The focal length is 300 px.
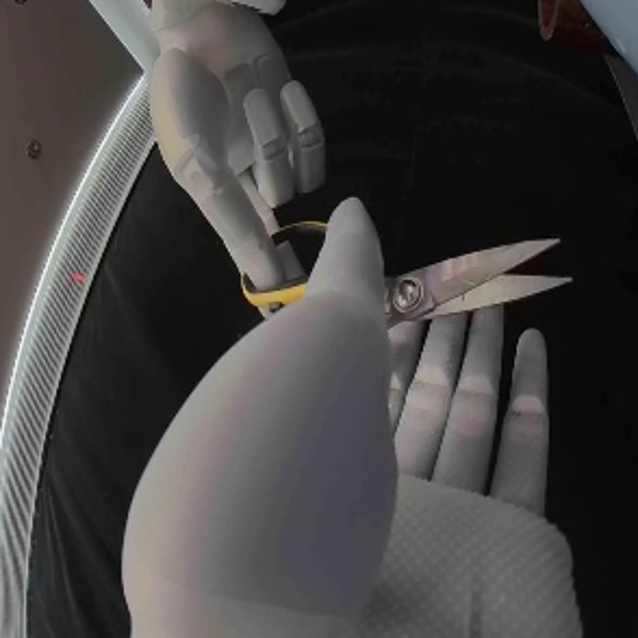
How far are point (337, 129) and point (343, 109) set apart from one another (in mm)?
66

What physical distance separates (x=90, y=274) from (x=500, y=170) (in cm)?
157.7

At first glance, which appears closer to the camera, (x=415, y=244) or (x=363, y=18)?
(x=415, y=244)

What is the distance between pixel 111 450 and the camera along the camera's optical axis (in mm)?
774

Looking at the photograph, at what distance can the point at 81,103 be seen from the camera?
0.93 metres

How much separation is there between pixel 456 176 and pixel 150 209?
1.13 metres

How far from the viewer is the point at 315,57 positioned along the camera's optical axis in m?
0.90

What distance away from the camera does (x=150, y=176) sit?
116.9 cm

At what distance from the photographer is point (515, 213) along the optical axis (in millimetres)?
491

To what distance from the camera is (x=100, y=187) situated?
1105 millimetres

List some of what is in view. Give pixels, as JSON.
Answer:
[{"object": "yellow-handled steel scissors", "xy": [465, 285]}]

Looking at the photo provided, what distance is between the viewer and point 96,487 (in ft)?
2.49

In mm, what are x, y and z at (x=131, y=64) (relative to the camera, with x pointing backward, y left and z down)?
(-1065, 925, -1015)

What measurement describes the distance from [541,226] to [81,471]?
147.4 centimetres

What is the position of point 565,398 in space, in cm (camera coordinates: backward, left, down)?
(-37.4, -40.6, 10.3)

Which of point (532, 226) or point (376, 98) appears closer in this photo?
point (532, 226)

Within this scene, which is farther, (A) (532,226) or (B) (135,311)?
(B) (135,311)

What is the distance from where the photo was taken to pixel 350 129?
2.391ft
